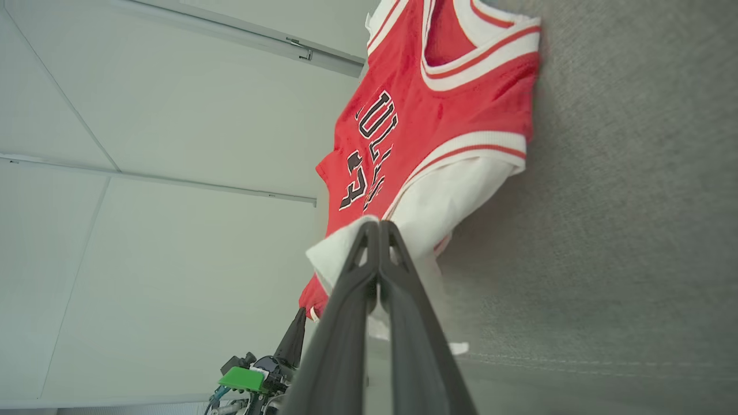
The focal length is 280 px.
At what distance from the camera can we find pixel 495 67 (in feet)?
0.466

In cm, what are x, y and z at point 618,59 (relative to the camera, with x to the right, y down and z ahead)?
(9.2, -5.3, 10.0)

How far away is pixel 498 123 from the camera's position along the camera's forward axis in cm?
12.7

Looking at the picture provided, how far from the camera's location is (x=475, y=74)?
0.503 feet

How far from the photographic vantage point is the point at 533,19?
128 millimetres

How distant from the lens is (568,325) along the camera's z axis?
13.3cm

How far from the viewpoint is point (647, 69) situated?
3.66 inches

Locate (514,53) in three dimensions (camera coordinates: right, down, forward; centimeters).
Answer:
(6.9, -7.1, 13.3)

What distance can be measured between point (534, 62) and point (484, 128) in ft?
0.124

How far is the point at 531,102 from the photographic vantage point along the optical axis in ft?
0.429

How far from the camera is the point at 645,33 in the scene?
92 millimetres

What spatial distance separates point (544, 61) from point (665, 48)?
0.145 feet

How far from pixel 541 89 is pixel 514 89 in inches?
0.47

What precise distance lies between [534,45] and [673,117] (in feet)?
0.204

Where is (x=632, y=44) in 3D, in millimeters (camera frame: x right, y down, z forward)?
(94, -57, 96)

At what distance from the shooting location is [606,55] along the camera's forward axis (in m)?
0.104

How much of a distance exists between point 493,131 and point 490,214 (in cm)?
5.7
